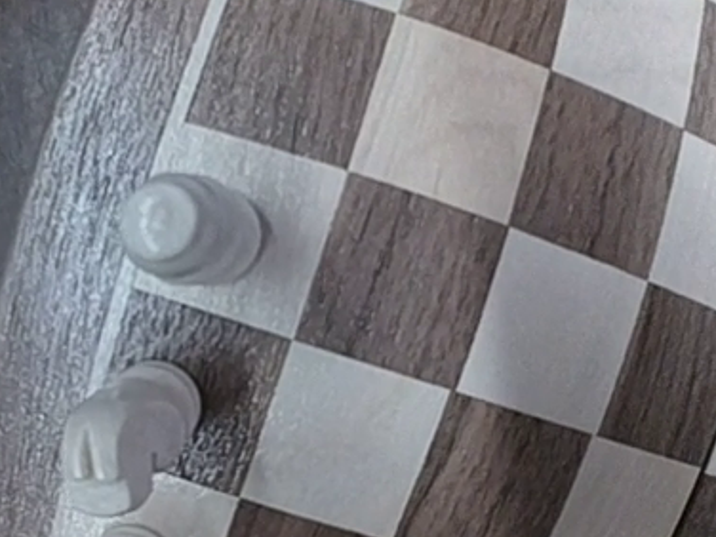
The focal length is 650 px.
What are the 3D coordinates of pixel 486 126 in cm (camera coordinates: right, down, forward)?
(2.3, -2.5, 11.2)

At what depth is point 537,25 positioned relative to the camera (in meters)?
0.112

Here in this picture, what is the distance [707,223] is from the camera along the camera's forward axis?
116mm

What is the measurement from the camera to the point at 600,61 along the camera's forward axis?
11.3cm

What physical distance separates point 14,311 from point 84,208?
0.023m

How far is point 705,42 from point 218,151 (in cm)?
9.9

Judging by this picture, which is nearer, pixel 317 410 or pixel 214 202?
pixel 214 202

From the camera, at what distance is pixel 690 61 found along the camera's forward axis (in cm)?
11.5

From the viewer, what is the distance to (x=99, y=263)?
0.351 feet

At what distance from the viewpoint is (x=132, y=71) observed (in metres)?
0.107

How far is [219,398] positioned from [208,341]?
1.0cm

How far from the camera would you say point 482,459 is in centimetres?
11.3

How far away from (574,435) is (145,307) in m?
0.081

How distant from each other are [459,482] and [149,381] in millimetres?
58

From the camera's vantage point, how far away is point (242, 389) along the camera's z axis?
10.9cm

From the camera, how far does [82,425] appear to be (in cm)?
7.2

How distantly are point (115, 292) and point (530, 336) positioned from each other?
74mm

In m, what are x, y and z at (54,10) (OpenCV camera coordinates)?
(-0.067, -0.060, 0.128)

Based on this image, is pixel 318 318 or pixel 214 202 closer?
pixel 214 202

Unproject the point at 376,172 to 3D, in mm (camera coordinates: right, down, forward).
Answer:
(3, -16, 110)
